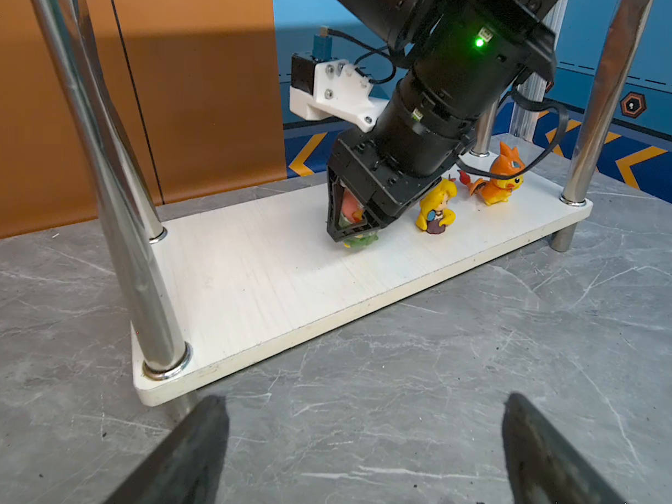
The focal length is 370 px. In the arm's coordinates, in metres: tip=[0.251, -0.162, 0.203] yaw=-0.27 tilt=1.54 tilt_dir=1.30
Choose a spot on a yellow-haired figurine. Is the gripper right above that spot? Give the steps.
Yellow-haired figurine: pixel (434, 217)
Spot straight below the gripper: below the picture
Gap right in the picture ≈ 0.082 m
Gap up in the picture ≈ 0.274 m
Picture right, in the arm's axes = (cos(yaw), sin(yaw)) = (cos(-0.27), sin(-0.27)) = (0.964, -0.267)
Picture up, in the arm's axes = (-sin(yaw), cos(yaw)) = (0.267, 0.964)
Move = gap right * picture right + gap up * picture up = 0.082 * (0.964, -0.267) + 0.274 * (0.267, 0.964) = (0.152, 0.242) m
New position = tip + move = (0.251, -0.162) + (0.152, 0.242) = (0.403, 0.080) m
Distance to move = sqrt(0.152^2 + 0.242^2) = 0.286 m
Lined up (within 0.02 m)? 0.286 >= 0.02, so no
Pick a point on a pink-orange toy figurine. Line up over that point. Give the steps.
Pink-orange toy figurine: pixel (493, 190)
Spot straight below the gripper: below the picture
Gap right in the picture ≈ 0.160 m
Gap up in the picture ≈ 0.326 m
Picture right, in the arm's axes = (cos(yaw), sin(yaw)) = (cos(-0.27), sin(-0.27)) = (0.964, -0.267)
Picture up, in the arm's axes = (-sin(yaw), cos(yaw)) = (0.267, 0.964)
Move = gap right * picture right + gap up * picture up = 0.160 * (0.964, -0.267) + 0.326 * (0.267, 0.964) = (0.241, 0.272) m
New position = tip + move = (0.251, -0.162) + (0.241, 0.272) = (0.492, 0.110) m
Distance to move = sqrt(0.241^2 + 0.272^2) = 0.363 m
Lined up before the move (within 0.02 m)? 0.363 >= 0.02, so no
